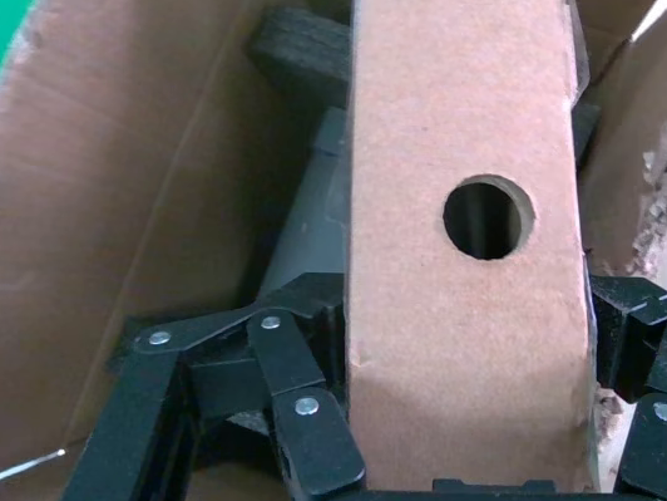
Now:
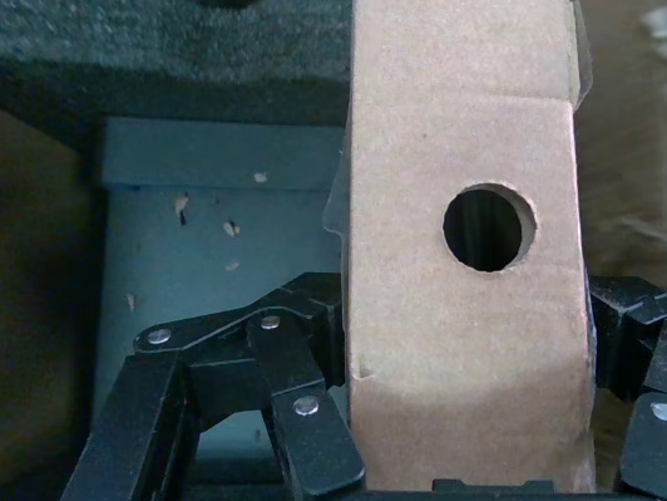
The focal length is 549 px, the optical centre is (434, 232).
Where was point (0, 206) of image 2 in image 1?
[253, 141]
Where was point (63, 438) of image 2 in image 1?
[232, 297]
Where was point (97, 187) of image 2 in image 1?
[309, 146]
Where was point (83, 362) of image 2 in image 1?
[260, 253]
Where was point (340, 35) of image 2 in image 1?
hidden
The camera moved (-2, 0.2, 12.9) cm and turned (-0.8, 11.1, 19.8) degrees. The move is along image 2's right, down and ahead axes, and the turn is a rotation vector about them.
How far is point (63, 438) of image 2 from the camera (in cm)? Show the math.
In image 1: (232, 297)
Lens distortion: small
With the camera's turn undone = (232, 297) rotated by (0.8, -11.1, -19.8) degrees = (141, 385)
Disparity in x = 141 - 63 = 78 px
Pixels from centre = 141 - 434 = -293 px
Depth = (focal length * move right - pixels from centre * move ahead) / disparity = (549 * (-2) - (-293) * 12.9) / 78 = (-1098 - (-3779.7)) / 78 = 2681.7 / 78 = 34.4 cm
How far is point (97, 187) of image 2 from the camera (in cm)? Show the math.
In image 1: (309, 146)
Lens distortion: small
With the camera's turn undone = (309, 146) rotated by (0.8, -11.1, -19.8) degrees = (167, 202)
Disparity in x = 167 - 97 = 70 px
Pixels from centre = 167 - 434 = -267 px
Depth = (focal length * move right - pixels from centre * move ahead) / disparity = (549 * (-2) - (-267) * 12.9) / 70 = (-1098 - (-3444.3)) / 70 = 2346.3 / 70 = 33.5 cm
